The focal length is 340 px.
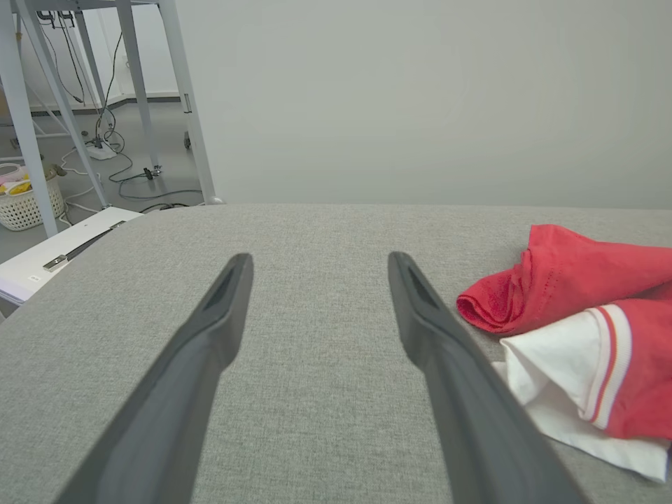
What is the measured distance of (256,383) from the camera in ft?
0.729

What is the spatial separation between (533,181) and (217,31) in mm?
608

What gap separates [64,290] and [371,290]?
299mm

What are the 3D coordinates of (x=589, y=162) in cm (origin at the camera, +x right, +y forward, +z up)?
(43.4, 60.6, 15.3)

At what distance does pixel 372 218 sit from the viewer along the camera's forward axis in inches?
15.86

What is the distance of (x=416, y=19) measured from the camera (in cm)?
50.7

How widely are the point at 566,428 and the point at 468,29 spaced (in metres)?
0.535

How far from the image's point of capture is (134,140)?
195.0 cm

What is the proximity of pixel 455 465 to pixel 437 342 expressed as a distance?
0.023 metres

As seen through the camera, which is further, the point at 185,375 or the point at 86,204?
the point at 86,204

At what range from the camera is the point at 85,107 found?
230.1 centimetres

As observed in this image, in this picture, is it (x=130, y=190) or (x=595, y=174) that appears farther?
(x=130, y=190)

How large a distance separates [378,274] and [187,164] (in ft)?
5.304

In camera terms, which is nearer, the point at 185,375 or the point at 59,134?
the point at 185,375

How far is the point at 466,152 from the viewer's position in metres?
0.617

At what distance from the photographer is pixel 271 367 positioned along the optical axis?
0.232 metres

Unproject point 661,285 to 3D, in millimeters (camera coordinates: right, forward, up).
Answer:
(212, 233, -22)

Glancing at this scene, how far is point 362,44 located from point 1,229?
1.441 m

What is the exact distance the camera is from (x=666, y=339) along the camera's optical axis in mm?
197

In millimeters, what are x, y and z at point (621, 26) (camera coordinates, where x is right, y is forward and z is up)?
(408, 488, 322)

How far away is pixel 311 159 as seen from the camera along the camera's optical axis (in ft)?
2.153

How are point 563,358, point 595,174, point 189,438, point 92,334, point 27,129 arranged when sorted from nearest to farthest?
1. point 189,438
2. point 563,358
3. point 92,334
4. point 595,174
5. point 27,129

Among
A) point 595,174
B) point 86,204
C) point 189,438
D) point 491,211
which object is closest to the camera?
point 189,438
